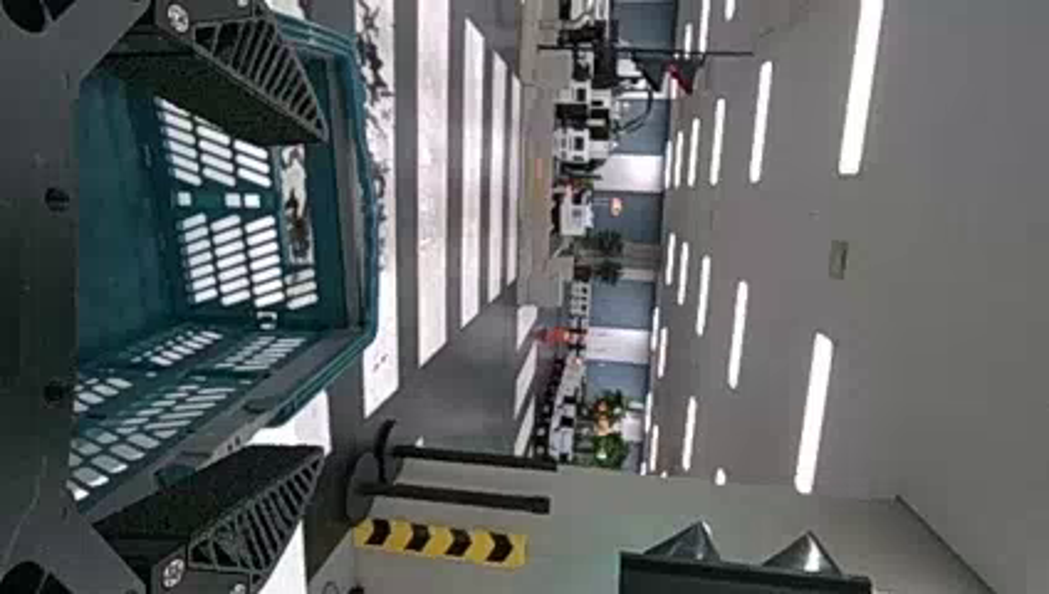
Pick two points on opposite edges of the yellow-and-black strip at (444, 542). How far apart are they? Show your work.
True span: about 79.7 cm
Endpoints: (355, 530), (526, 553)
Apparent span = sqrt((526 - 355)^2 + (553 - 530)^2) = 173 px
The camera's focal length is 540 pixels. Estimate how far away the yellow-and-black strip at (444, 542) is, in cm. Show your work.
Depth = focal length * true span / apparent span = 540 * 79.7 / 173 = 248.8 cm
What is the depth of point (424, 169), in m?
3.067
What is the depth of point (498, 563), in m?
2.321
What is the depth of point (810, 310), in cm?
418.0
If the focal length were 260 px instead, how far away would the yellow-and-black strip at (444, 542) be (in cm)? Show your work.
Depth = focal length * true span / apparent span = 260 * 79.7 / 173 = 119.8 cm
